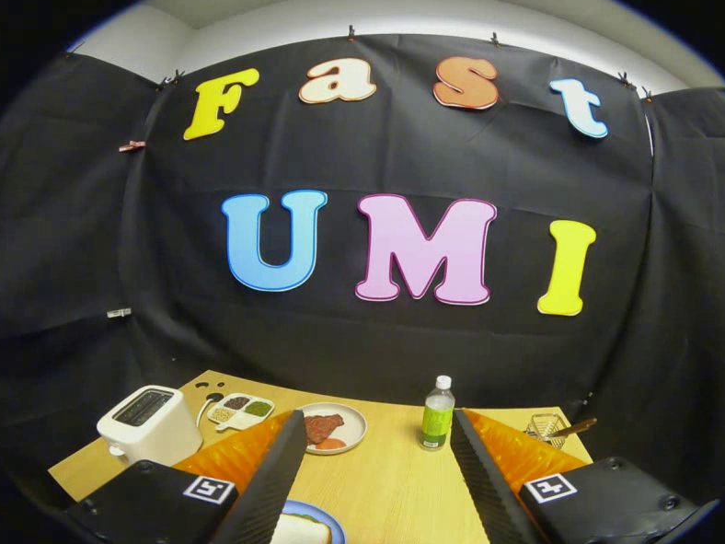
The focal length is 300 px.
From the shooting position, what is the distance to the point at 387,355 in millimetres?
786

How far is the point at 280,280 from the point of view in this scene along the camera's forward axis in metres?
0.819

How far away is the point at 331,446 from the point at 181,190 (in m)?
0.987

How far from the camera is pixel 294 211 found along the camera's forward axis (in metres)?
0.786

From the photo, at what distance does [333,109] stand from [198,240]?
61.2 centimetres

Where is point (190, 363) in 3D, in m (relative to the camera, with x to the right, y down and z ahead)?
(-0.659, 0.374, 0.963)

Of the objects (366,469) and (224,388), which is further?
(224,388)

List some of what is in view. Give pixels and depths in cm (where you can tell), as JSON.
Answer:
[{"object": "wooden tabletop", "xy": [385, 499], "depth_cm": 38.0}, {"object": "bread slice", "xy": [299, 536]}]

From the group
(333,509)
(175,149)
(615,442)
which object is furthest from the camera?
(175,149)

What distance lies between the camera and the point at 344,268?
78.0 cm

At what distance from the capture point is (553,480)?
56mm

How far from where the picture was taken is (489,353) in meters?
0.731

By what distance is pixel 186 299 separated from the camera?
2.989 feet

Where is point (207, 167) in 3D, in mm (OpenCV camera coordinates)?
(-507, -398, 840)

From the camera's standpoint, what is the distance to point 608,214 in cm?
63.1

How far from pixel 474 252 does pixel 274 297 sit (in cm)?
55.8

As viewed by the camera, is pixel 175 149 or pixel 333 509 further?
pixel 175 149

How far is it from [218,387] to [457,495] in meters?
0.743
